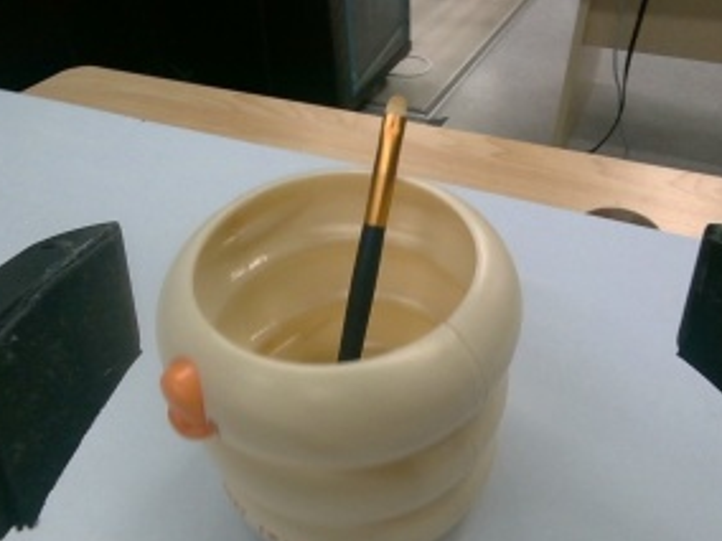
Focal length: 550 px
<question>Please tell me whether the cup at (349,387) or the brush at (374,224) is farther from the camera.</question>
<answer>The brush.</answer>
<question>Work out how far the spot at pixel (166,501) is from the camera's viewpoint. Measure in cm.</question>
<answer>Around 20.9 cm.</answer>
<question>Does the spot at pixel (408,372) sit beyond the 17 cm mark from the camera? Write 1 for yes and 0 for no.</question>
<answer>0</answer>
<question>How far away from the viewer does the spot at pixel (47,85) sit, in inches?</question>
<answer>Around 21.4 in.</answer>
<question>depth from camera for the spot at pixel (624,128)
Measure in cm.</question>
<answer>Around 170.5 cm.</answer>
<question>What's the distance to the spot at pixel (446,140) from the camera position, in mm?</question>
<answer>Around 421 mm.</answer>
